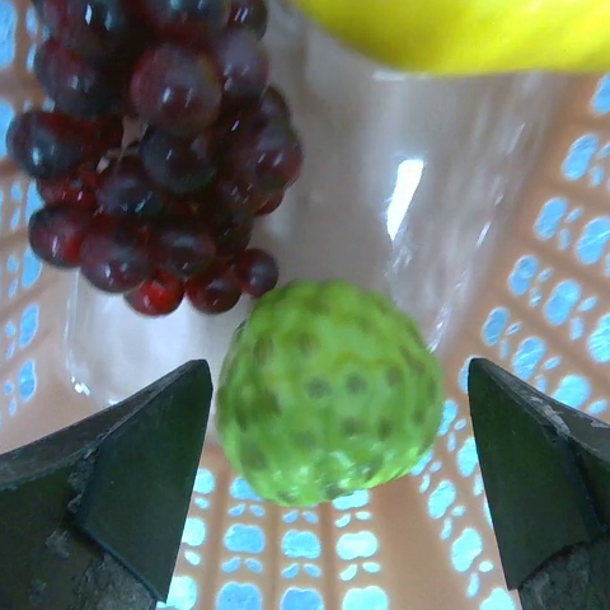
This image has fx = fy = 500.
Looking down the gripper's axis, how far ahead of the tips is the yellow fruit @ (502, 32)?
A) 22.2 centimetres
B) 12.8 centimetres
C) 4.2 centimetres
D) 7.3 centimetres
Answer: C
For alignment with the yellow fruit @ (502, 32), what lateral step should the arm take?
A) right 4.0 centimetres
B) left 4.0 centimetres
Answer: A
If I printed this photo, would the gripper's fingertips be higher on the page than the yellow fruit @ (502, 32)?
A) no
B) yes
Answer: A
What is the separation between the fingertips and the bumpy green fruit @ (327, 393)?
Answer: 1.3 centimetres.
